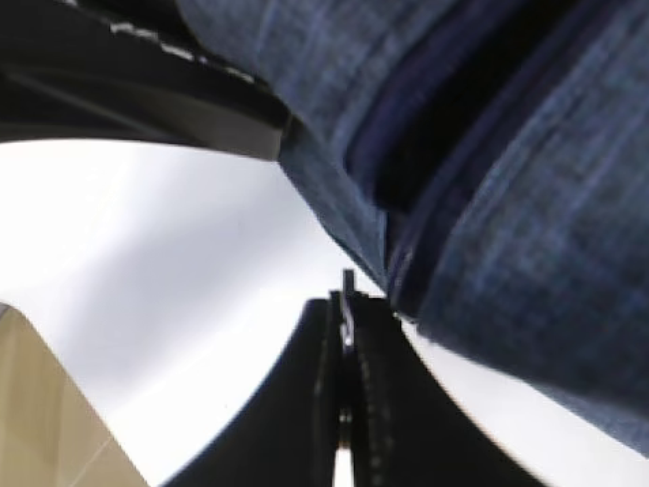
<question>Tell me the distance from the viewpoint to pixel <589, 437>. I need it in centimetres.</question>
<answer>23.2 centimeters.</answer>
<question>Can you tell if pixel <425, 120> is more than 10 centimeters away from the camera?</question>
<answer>No.</answer>
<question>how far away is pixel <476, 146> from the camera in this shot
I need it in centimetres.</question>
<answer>8.1 centimeters.</answer>
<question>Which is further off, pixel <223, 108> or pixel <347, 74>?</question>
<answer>Pixel <223, 108>.</answer>
